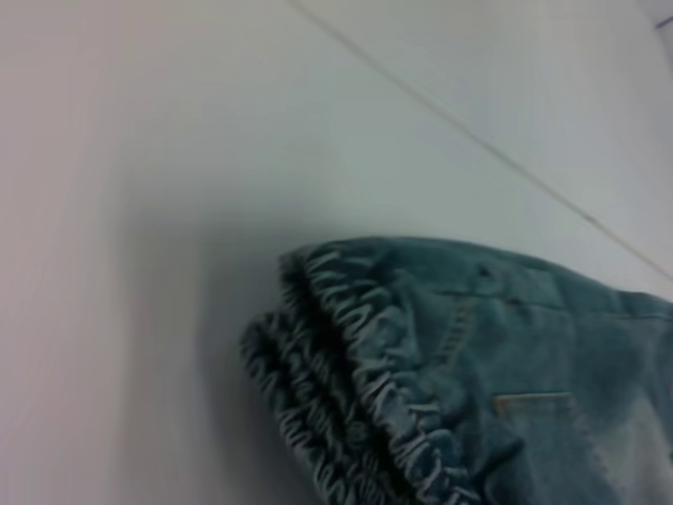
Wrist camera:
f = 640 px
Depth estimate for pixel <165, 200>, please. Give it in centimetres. 22.8 cm
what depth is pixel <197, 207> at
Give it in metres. 0.236 m
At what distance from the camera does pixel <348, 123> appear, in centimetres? 32.2 cm
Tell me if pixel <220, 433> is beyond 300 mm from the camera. nope
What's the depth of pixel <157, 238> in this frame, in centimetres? 22.1 cm
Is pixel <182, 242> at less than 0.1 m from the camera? nope
